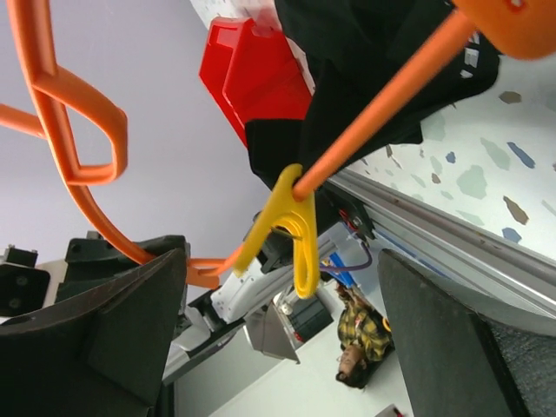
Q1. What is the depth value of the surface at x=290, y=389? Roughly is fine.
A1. About 278 cm

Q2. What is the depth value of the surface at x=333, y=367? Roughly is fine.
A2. About 270 cm

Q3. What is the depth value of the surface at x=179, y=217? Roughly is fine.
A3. About 77 cm

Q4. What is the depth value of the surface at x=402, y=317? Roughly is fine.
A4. About 12 cm

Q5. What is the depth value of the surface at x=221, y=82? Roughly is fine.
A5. About 41 cm

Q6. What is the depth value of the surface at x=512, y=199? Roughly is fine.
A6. About 19 cm

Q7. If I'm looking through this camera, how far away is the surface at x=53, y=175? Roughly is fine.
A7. About 67 cm

